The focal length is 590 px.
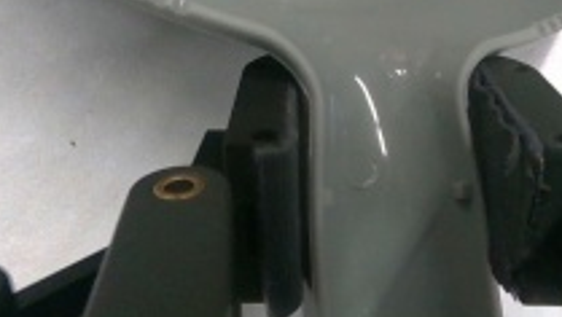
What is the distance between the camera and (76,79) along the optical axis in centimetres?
11.3

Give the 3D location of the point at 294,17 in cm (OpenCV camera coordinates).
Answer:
(0.3, -2.6, 10.7)

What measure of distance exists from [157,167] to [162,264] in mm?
52

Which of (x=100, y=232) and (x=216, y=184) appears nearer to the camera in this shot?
(x=216, y=184)

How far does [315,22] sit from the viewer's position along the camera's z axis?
10.7 centimetres

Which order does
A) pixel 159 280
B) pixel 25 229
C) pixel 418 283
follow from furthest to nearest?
pixel 25 229 → pixel 418 283 → pixel 159 280

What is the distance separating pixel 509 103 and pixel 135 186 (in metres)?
0.054

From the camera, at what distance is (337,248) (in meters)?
0.088

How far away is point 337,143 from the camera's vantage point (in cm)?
9.3

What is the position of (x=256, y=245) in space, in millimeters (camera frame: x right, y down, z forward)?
(-3, 12, 83)

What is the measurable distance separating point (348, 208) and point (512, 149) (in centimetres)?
2.6

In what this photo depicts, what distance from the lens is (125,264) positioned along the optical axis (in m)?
0.066

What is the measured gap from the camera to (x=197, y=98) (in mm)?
119

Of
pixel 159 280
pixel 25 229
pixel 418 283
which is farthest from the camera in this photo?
pixel 25 229

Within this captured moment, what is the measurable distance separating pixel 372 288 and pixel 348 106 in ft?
0.097

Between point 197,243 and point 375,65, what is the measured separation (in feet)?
0.155

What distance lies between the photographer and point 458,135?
0.092 meters

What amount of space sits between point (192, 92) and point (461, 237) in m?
0.061

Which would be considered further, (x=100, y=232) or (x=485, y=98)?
(x=100, y=232)

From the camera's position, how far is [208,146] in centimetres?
9.4

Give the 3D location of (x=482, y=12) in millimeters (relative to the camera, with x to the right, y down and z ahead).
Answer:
(38, -28, 107)

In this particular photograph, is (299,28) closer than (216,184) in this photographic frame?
No

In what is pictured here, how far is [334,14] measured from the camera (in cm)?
11.0
